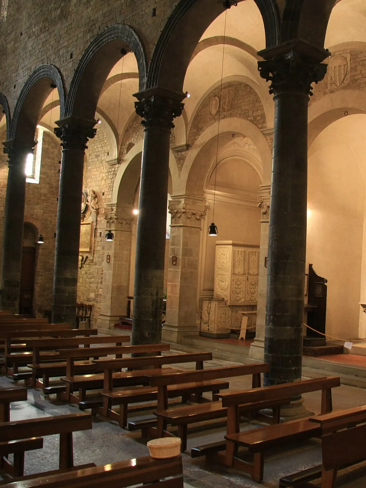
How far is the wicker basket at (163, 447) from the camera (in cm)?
278.7
